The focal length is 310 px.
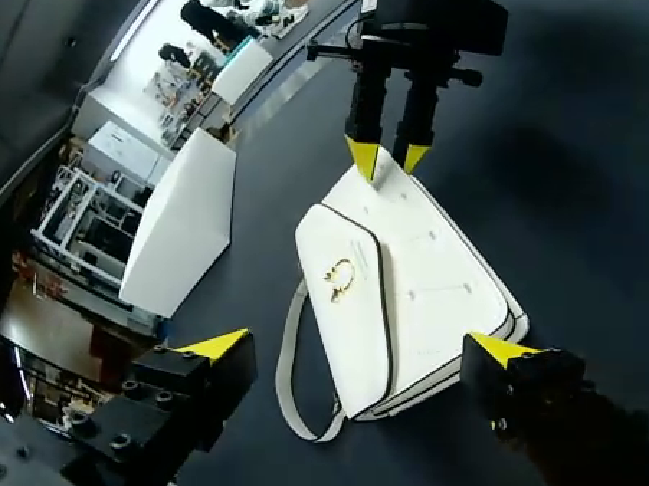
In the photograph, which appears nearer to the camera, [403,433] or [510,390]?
[510,390]

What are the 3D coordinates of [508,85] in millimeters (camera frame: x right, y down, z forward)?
(200, -175, 258)

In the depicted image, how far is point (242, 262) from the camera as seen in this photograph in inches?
19.74

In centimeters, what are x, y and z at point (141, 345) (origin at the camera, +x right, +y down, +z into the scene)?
(-225.8, 125.5, 309.1)

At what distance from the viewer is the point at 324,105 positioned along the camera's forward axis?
560 mm

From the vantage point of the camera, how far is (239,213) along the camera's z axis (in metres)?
0.606

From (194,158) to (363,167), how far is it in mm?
557

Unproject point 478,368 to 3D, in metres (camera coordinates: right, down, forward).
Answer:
(0.052, 0.045, 0.090)

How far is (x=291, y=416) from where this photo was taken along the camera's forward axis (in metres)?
0.274

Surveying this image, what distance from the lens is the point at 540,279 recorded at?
175mm

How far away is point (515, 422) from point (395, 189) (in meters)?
0.202

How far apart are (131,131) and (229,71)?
4.395 meters

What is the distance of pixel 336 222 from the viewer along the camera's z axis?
0.269 meters

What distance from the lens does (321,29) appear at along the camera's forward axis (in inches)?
39.76

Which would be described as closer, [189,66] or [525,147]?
[525,147]

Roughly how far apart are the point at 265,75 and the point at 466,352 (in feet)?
4.586

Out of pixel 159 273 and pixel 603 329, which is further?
pixel 159 273

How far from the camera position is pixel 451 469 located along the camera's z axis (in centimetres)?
15.7

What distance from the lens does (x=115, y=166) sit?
12.666 ft

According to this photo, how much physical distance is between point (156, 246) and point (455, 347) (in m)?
0.554

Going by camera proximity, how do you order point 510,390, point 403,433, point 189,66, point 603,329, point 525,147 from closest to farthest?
point 510,390 → point 603,329 → point 403,433 → point 525,147 → point 189,66

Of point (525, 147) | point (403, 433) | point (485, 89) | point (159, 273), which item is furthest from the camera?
point (159, 273)

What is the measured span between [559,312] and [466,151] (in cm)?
18.1
